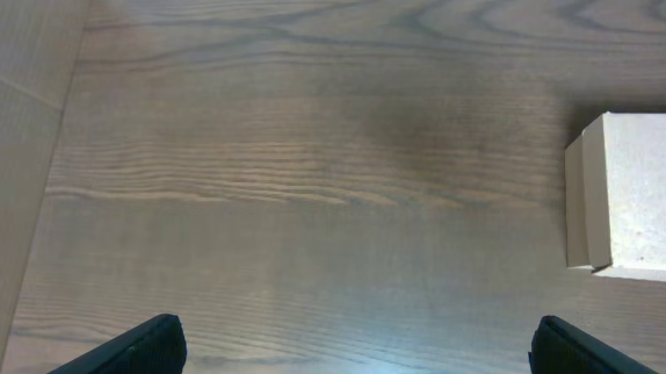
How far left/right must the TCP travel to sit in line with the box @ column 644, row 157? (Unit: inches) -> For the box @ column 644, row 157: 9.7 in to the right.
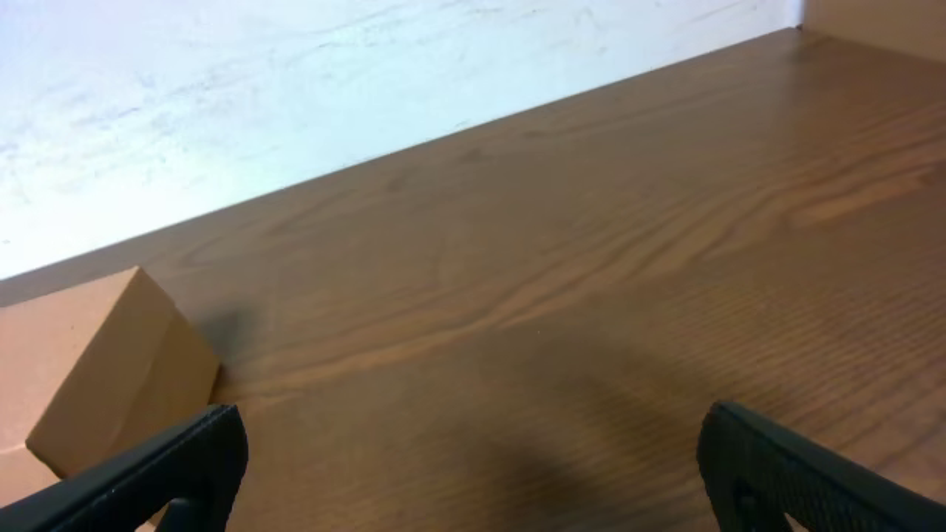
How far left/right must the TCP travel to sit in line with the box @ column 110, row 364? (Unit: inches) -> For the box @ column 110, row 364: 7.9 in to the left.
